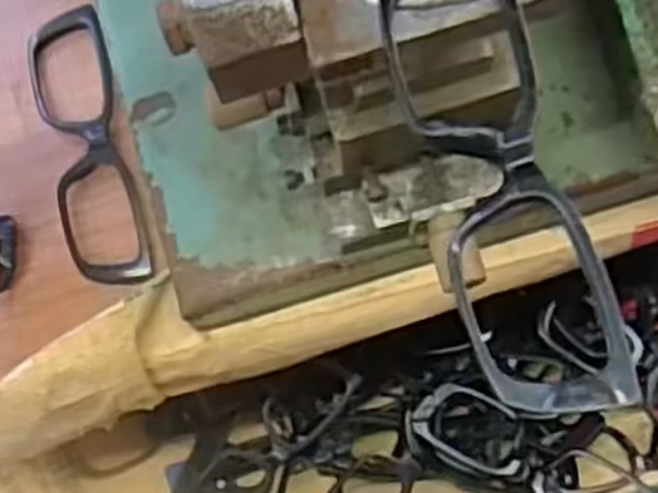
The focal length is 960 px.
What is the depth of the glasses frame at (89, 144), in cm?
47.0
